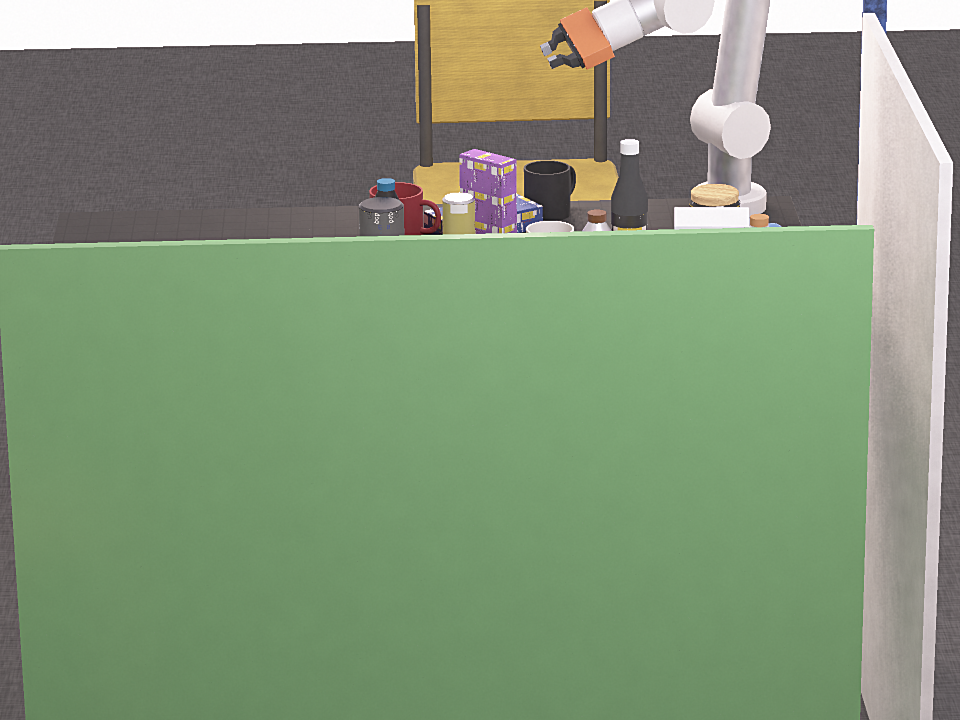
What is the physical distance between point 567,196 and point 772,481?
88.9 centimetres

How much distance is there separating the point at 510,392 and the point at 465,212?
21.26 inches

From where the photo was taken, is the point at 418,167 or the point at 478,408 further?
the point at 418,167

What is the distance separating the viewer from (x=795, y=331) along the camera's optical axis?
208.42 inches

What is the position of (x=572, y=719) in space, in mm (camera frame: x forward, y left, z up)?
(5512, -144, -559)

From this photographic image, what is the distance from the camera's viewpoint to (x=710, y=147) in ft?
19.911

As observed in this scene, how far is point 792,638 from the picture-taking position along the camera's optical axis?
547.5cm

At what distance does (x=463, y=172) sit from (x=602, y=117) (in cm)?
185.1

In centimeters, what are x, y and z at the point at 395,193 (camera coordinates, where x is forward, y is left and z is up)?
(588.7, 14.0, 27.7)

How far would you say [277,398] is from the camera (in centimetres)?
530.3

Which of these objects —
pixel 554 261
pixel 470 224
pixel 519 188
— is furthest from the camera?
pixel 519 188

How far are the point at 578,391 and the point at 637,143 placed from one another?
57.4cm

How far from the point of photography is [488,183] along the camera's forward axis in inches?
229.81

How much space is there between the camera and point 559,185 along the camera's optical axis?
19.869ft

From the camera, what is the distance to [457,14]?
7.597m

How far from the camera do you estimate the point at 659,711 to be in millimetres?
5512
